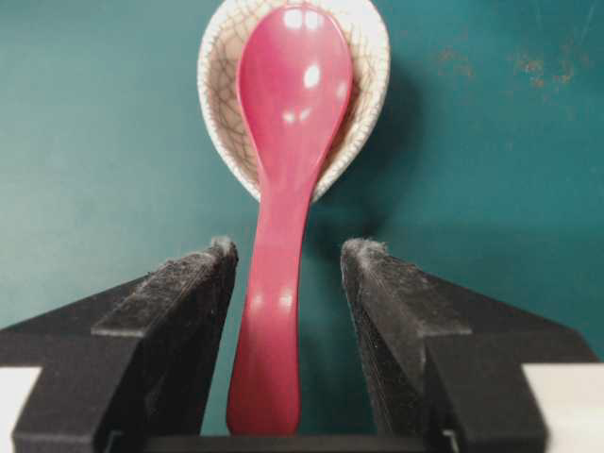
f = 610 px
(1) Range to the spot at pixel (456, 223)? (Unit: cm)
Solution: 20.7 centimeters.
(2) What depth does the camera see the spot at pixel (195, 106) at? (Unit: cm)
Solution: 23.0 centimeters.
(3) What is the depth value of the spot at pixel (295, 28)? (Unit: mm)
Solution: 209 millimeters.
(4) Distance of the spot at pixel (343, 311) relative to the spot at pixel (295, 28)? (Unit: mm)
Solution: 97 millimeters.
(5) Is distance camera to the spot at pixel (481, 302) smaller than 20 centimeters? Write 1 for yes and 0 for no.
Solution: 1
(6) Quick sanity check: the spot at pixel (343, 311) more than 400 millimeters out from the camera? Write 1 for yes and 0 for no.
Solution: 0
